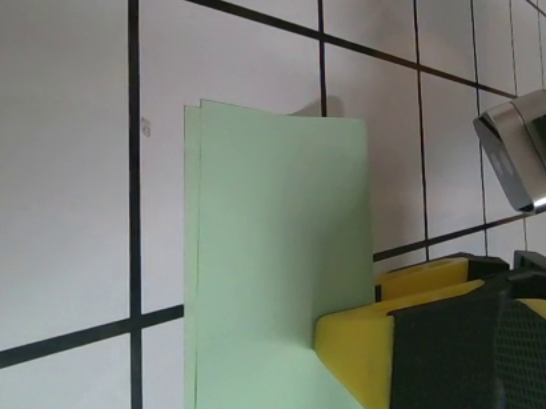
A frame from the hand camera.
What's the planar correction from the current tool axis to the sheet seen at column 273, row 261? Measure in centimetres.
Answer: right: 1.1 cm and down: 5.7 cm
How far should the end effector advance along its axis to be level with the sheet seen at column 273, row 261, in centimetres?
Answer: 8.3 cm
